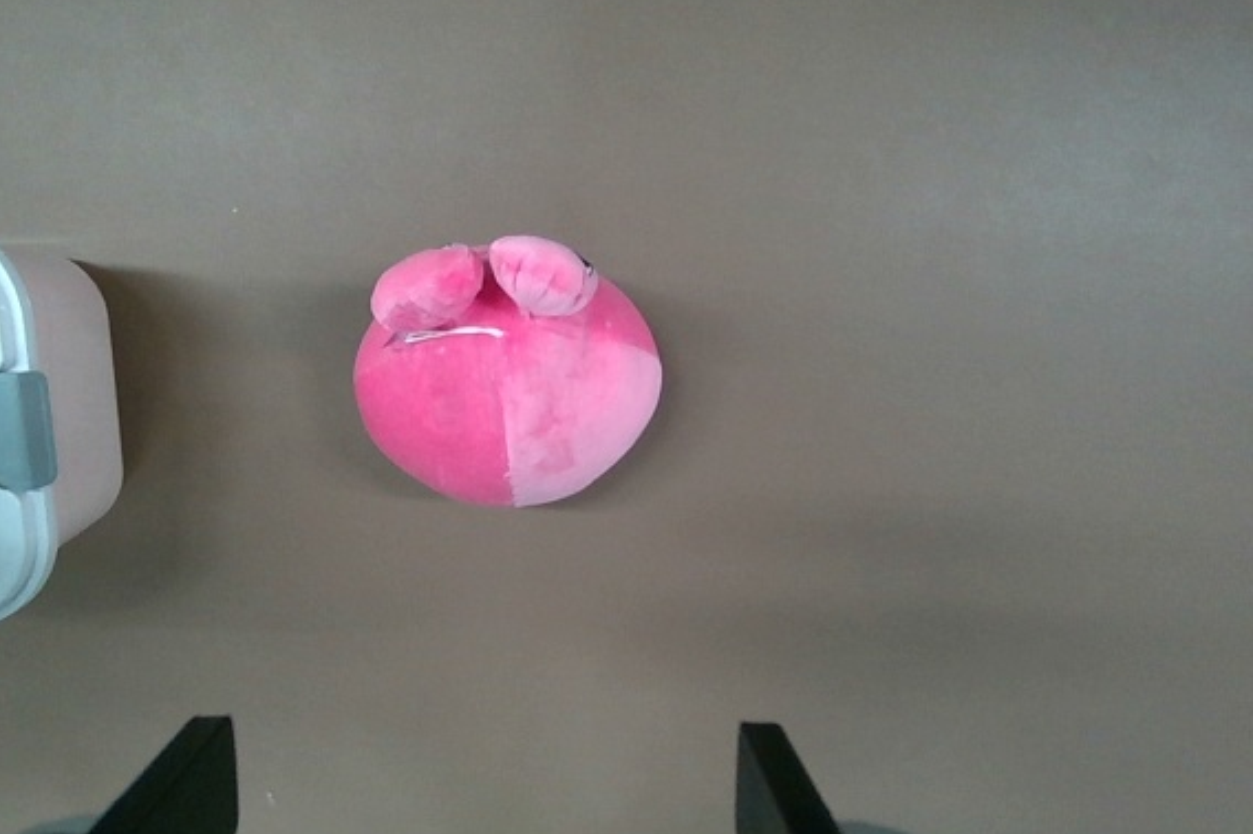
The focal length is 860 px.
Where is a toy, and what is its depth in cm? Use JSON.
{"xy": [506, 362], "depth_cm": 45.9}
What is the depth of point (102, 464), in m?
0.574
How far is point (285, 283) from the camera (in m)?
0.593
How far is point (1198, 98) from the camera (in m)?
0.556
